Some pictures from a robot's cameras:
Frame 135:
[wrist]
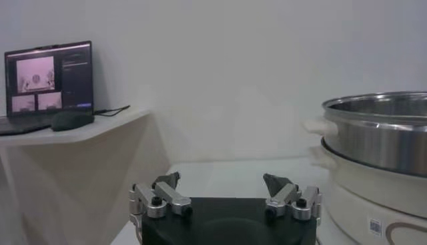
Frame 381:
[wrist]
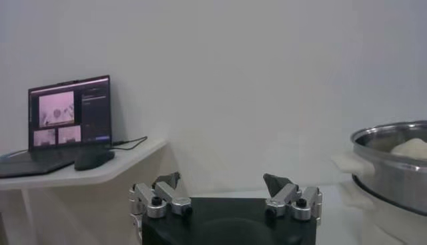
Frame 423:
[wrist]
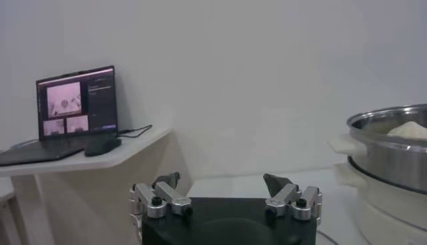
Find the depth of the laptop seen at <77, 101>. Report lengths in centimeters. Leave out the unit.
82.7

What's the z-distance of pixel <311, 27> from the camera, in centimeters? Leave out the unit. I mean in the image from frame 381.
66.9

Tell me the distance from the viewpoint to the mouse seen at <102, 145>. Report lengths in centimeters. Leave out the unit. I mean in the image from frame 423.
55.5

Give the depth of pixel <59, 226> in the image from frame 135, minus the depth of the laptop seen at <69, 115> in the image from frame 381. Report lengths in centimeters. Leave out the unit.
16.0

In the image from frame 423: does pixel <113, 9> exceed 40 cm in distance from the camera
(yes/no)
yes

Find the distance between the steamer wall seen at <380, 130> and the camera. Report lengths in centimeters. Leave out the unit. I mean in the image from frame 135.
29.2

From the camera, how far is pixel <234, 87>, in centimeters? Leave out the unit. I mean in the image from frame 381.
73.2

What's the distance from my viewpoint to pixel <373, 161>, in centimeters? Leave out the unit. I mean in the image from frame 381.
33.3

